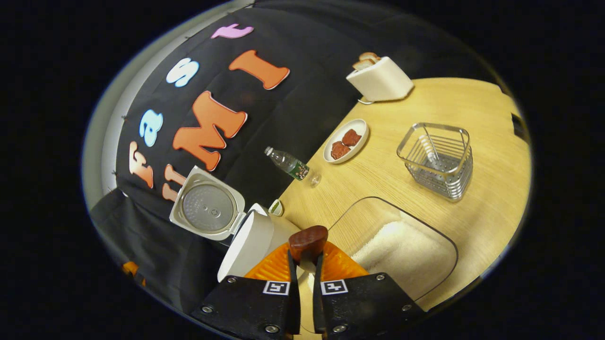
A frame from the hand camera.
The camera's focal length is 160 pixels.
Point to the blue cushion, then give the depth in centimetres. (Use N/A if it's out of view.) N/A
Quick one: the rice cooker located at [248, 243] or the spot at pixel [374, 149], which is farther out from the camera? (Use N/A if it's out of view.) spot at pixel [374, 149]
